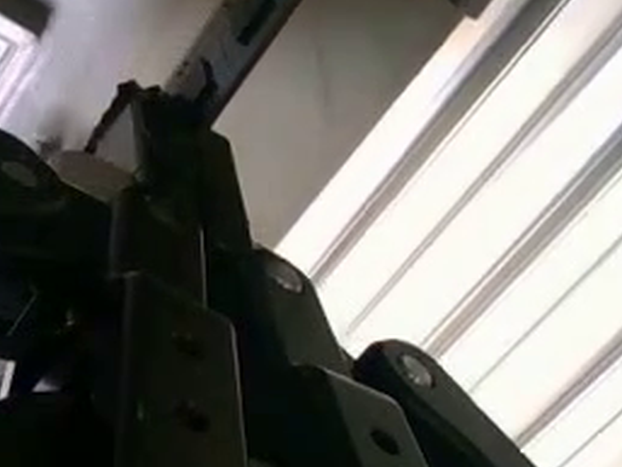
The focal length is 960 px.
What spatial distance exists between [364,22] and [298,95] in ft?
0.066

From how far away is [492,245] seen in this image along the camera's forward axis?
244 mm

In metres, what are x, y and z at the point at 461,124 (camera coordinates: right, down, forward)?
(0.033, -0.025, 0.226)

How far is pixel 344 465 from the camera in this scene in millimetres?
87

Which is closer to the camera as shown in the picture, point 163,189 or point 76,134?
point 163,189

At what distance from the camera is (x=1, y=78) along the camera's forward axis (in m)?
0.187

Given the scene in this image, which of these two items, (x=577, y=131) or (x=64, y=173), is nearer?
(x=64, y=173)

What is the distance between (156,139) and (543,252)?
0.133m

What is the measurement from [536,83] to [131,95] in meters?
0.105

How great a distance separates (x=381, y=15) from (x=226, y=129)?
40 millimetres

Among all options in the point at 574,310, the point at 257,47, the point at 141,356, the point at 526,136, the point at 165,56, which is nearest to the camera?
the point at 141,356

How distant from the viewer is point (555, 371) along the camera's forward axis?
26.7 centimetres

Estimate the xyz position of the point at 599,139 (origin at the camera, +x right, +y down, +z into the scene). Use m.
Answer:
(0.064, -0.022, 0.233)

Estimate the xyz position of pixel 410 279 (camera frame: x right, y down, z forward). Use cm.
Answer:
(2.4, 1.1, 24.6)

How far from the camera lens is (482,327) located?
25.7 cm

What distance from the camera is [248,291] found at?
0.119 metres

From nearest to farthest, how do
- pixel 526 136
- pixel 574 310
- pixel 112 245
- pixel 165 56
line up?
pixel 112 245
pixel 165 56
pixel 526 136
pixel 574 310

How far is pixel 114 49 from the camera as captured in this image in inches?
7.67

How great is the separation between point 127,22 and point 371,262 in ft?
0.286

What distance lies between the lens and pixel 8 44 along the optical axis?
182 millimetres

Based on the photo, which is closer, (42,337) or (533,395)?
(42,337)

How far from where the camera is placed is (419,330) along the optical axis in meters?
0.254

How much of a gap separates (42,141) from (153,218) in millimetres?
94
